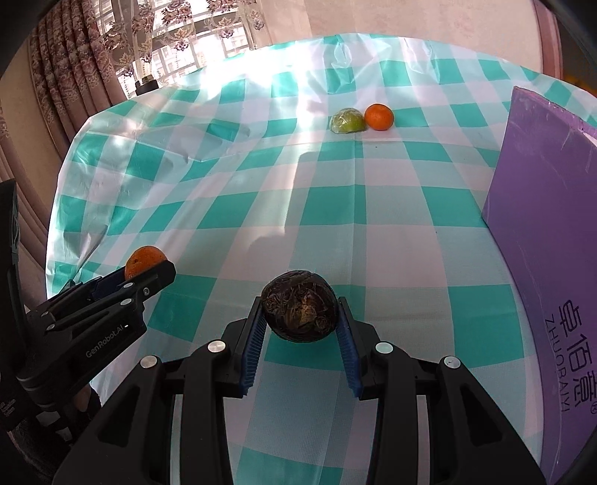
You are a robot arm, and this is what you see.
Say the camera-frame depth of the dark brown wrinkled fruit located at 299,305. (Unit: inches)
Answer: 4
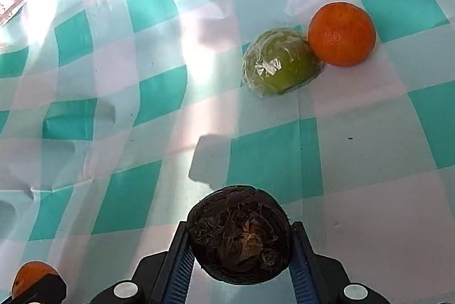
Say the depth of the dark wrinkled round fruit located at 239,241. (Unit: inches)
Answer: 4
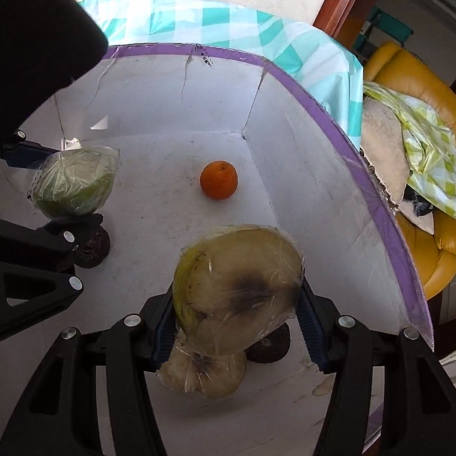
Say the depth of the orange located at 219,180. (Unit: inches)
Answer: 8
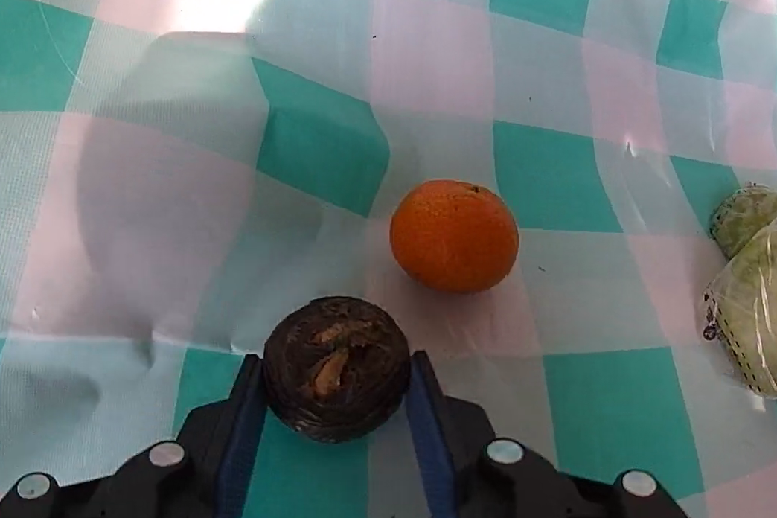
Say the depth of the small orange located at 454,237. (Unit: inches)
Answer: 5
